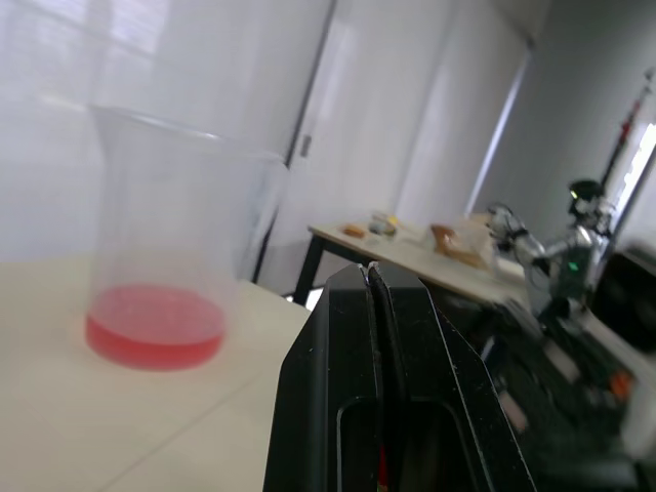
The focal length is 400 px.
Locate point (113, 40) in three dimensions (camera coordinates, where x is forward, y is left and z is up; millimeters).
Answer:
(741, 405, 380)

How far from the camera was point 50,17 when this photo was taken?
640 millimetres

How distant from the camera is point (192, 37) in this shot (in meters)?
0.871

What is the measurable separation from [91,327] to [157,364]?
0.083 meters

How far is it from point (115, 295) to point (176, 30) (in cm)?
66.0

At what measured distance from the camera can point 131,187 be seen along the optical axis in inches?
15.53

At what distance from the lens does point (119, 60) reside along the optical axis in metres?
0.761

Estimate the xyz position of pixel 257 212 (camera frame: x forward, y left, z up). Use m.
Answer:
(0.498, 0.090, 0.040)

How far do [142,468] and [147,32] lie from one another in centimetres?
79.2

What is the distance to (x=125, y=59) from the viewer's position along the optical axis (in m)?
0.770

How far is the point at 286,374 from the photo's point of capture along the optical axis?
64 mm

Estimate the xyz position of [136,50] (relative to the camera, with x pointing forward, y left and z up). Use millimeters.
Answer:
(785, 382, 382)

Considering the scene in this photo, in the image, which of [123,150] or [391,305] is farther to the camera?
[123,150]

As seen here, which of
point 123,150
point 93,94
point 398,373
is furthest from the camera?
point 93,94

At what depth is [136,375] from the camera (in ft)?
1.400

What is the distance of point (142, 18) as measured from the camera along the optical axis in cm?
77.7

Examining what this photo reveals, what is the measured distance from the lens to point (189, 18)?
0.852 metres

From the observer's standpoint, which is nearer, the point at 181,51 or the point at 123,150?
the point at 123,150

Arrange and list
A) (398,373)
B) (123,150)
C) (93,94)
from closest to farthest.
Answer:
(398,373) < (123,150) < (93,94)

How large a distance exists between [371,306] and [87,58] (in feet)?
2.772

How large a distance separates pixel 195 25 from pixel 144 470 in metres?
0.868
